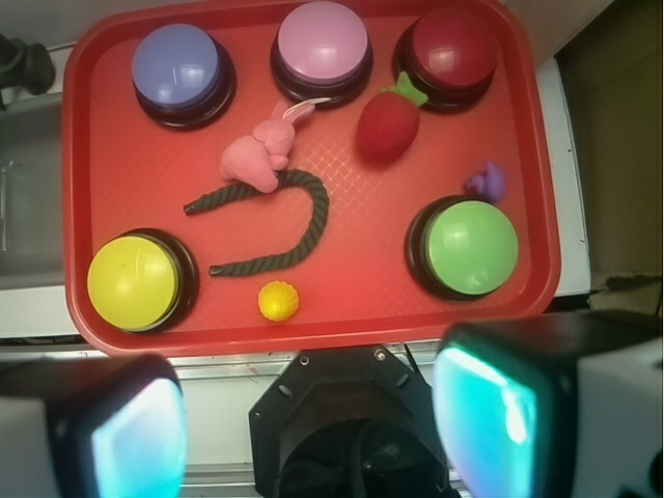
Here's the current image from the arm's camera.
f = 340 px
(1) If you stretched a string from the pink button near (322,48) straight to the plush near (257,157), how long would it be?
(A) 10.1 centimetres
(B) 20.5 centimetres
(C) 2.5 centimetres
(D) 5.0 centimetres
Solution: (A)
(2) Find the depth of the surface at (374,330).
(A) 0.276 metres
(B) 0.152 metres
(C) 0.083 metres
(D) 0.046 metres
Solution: (A)
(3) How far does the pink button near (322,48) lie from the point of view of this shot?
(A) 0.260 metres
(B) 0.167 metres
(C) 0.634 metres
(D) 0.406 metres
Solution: (A)
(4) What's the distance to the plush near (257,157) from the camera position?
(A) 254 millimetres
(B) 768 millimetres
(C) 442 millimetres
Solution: (A)
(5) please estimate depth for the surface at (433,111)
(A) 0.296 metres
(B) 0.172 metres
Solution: (A)
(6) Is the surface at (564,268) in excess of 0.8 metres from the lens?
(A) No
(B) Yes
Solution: (A)
